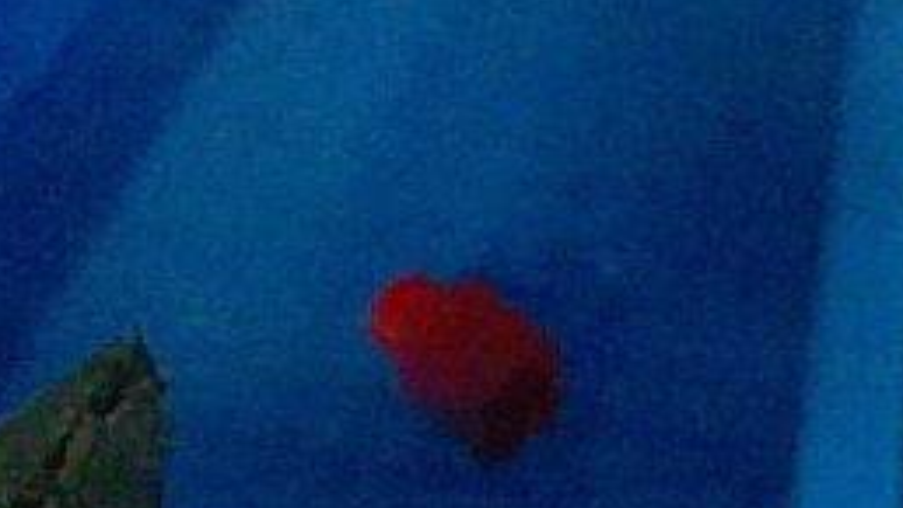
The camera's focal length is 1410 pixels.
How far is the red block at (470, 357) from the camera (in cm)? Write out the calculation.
Real size ≈ 6.0 cm
Opposite edges: (395, 281), (541, 428)
Size in pixels = √((541 - 395)² + (428 - 281)²) = 207 px
Depth = focal length × real size / size in pixels = 1410 × 6.0 / 207 = 40.9 cm
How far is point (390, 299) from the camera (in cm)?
41.1
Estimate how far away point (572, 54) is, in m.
0.539
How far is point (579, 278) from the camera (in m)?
0.456
